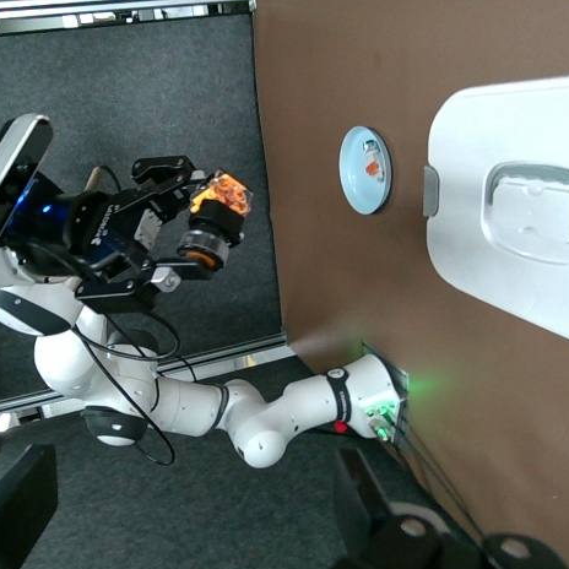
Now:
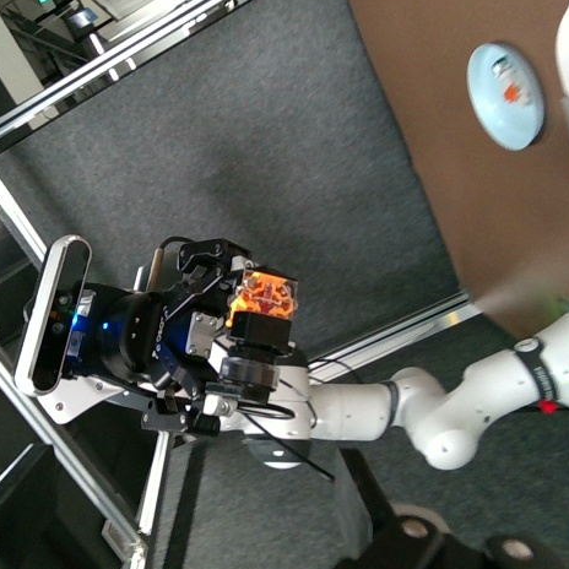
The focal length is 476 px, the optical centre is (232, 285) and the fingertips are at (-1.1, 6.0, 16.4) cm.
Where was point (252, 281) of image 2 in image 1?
[221, 181]
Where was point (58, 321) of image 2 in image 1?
[11, 183]
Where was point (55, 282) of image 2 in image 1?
[20, 146]
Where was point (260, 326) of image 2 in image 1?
[223, 213]
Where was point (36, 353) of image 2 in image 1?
out of view
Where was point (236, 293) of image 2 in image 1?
[202, 189]
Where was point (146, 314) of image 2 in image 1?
[91, 208]
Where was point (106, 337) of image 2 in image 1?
[43, 220]
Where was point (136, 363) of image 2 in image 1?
[74, 246]
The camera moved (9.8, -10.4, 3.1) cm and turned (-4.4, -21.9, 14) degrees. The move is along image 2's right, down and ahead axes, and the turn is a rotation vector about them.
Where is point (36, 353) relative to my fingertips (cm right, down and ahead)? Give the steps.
Same point in image 1: out of view, so can't triangulate
Depth by eye ≈ 34.8 cm
Right of the camera = (x - centre x) · depth / focal length = (36 - 232) · 34.8 / 476 = -14.3 cm
Down from the camera = (y - centre y) · depth / focal length = (353 - 285) · 34.8 / 476 = 5.0 cm
Offset = (right, down, depth) - fingertips = (-14.3, 5.0, 34.8) - (-1.1, 6.0, 16.4) = (-13.2, -1.0, 18.4) cm
Is that point where the fingertips would close? no
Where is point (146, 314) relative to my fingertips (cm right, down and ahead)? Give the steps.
Same point in image 1: (91, 208)
Lens distortion: small
Corrected for the turn = (91, 208) rotated by (4.4, 21.9, -14) degrees = (256, 188)
Shift in y = 188 - 314 = -126 px
Pixels from centre = 188 - 285 = -97 px
Depth = (focal length · move down - pixels from centre · move ahead) / shift = (476 · (-10.4) - (-97) · 3.1) / (-126) = (-4950.4 - (-300.7)) / (-126) = -4649.7 / (-126) = 36.9 cm
Right of the camera = (x - centre x) · depth / focal length = (146 - 232) · 36.9 / 476 = -6.7 cm
Down from the camera = (y - centre y) · depth / focal length = (314 - 285) · 36.9 / 476 = 2.2 cm
Offset = (right, down, depth) - fingertips = (-6.7, 2.2, 36.9) - (-1.1, 6.0, 16.4) = (-5.6, -3.8, 20.5) cm
Is that point where the fingertips would close? no
